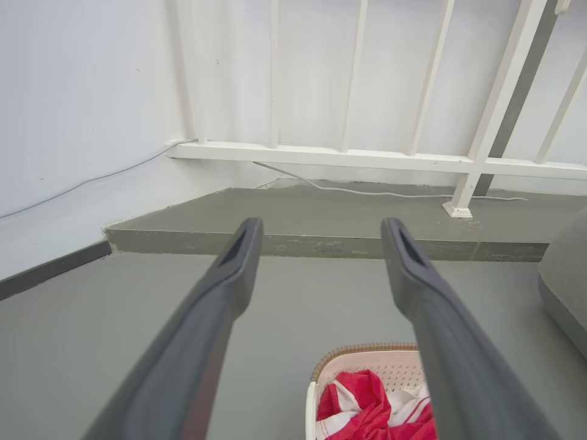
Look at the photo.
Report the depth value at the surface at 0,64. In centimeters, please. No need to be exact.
52 centimeters

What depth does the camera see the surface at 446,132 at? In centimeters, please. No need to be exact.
102 centimeters

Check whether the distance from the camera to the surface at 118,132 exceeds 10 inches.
yes

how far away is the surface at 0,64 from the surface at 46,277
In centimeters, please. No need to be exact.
48 centimeters

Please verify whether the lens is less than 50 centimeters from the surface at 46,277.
no

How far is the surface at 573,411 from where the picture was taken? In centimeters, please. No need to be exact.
50 centimeters

